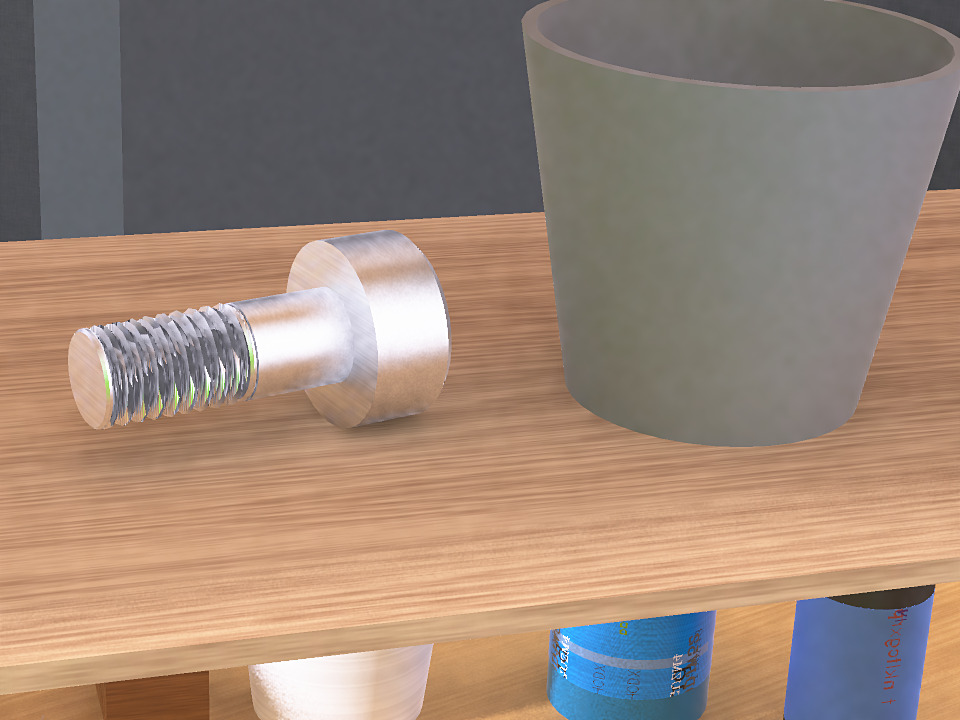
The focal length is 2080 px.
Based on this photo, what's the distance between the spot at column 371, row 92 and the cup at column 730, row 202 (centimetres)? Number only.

114.6

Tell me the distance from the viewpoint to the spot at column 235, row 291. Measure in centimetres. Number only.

48.9

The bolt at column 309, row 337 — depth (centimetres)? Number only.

40.2

